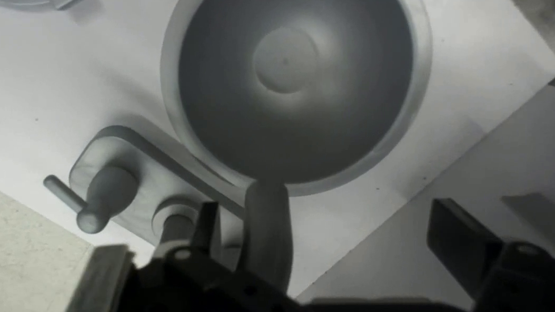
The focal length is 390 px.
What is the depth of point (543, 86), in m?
0.26
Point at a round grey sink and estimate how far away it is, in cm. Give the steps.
Pixel: (216, 117)
Endpoints: (161, 90), (425, 90)
Apparent size = 425 − 161 = 264 px
Actual size ≈ 16.9 cm
Depth = focal length × actual size / apparent size = 390 × 16.9 / 264 = 25.0 cm
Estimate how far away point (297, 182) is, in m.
0.27
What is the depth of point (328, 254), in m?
0.32
